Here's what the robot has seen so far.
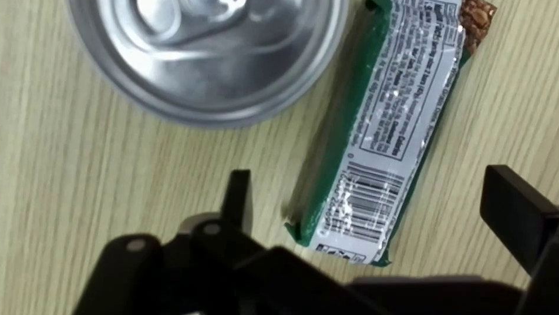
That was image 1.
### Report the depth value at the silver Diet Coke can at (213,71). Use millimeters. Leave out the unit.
85

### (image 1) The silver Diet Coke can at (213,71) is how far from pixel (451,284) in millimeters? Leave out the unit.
67

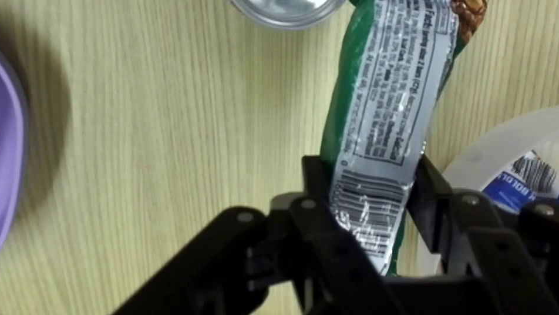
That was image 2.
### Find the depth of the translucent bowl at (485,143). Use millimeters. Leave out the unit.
252

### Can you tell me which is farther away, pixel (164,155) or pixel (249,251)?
pixel (164,155)

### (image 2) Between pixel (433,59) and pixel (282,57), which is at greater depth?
pixel (282,57)

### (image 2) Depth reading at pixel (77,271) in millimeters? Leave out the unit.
330

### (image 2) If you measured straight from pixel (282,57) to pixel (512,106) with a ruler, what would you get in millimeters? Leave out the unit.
165

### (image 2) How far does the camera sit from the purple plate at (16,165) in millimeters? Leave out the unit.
260

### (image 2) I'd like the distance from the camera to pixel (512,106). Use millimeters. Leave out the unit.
296

